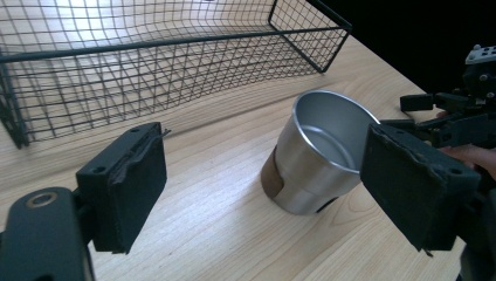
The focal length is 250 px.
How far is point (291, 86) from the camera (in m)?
0.346
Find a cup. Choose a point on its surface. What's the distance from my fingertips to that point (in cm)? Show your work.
Where the fingertips would meet: pixel (269, 157), depth ≈ 11.4 cm
Cup: pixel (318, 152), depth ≈ 15.9 cm
Forward = object depth - fingertip depth = 15.9 - 11.4 = 4.5 cm
Right of the fingertips ≈ 3.5 cm
Down from the fingertips ≈ 0.0 cm
Total distance = sqrt(forward^2 + right^2 + down^2) = sqrt(4.5^2 + 3.5^2 + 0.0^2) = 5.7 cm
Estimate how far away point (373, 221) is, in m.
0.242
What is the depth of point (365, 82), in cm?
41.1
